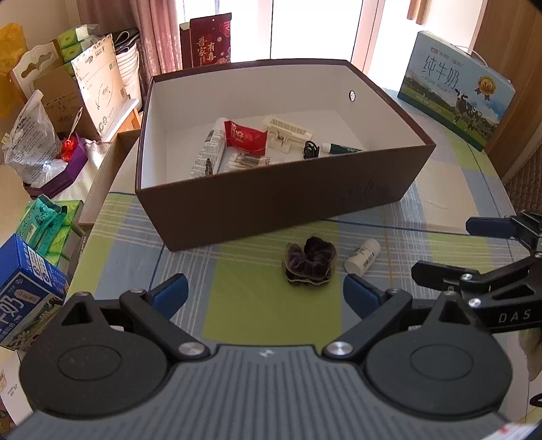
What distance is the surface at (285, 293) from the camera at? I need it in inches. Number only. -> 10.8
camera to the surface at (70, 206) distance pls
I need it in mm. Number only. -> 539
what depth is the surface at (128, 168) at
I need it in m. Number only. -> 0.373
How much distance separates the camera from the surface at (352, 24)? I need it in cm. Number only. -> 122.1
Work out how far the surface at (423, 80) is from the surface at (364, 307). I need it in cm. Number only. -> 63.2
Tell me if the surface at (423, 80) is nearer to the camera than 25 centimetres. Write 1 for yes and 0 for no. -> 0
